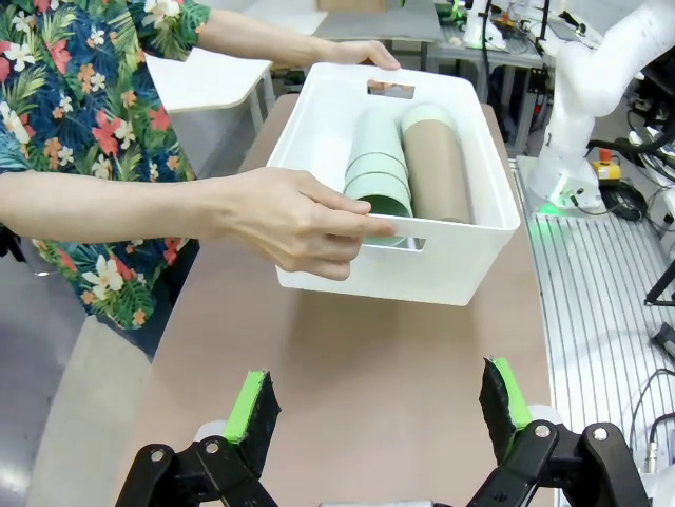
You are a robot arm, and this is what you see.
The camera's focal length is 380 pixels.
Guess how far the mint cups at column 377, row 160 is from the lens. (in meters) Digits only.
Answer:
0.452
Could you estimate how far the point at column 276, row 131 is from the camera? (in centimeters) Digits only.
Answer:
91.3
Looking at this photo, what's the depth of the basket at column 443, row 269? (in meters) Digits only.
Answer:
0.386
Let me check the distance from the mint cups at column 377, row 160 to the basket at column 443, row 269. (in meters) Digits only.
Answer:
0.159
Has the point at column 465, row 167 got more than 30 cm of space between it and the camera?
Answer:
Yes.
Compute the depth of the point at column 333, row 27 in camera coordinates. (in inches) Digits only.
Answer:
70.2
